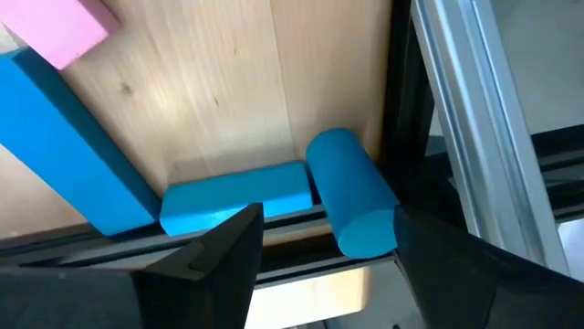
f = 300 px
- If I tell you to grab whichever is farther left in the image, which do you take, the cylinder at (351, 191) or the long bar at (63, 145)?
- the long bar
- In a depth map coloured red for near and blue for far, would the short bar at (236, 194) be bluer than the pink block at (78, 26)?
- yes
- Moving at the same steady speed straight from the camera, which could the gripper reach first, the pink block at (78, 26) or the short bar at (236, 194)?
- the pink block
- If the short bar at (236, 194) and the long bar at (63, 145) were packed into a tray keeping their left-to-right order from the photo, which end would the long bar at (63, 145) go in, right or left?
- left
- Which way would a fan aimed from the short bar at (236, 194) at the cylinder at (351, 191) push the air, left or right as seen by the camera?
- right
